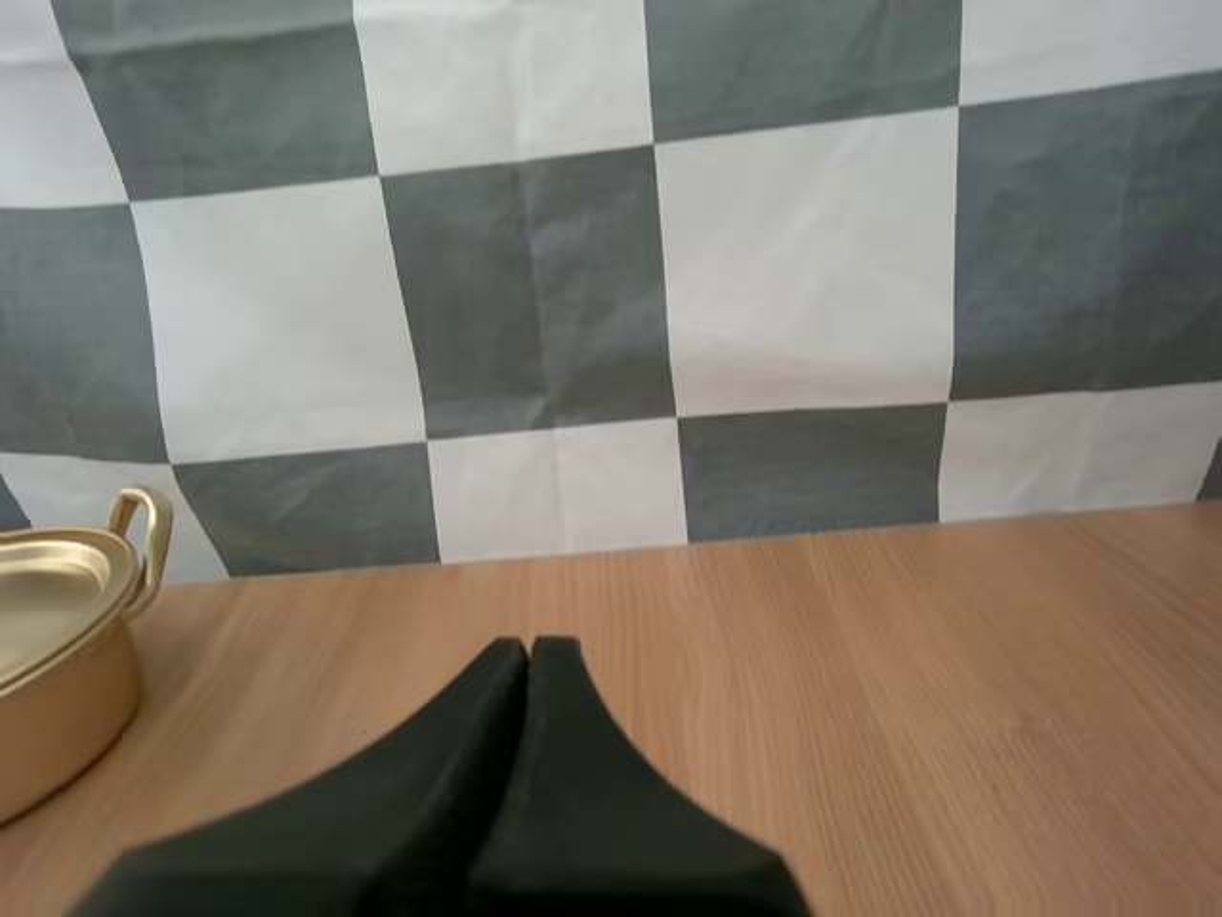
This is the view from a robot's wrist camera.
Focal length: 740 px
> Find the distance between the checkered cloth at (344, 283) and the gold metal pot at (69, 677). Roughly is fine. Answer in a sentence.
The straight-line distance between the checkered cloth at (344, 283) and the gold metal pot at (69, 677) is 243 millimetres.
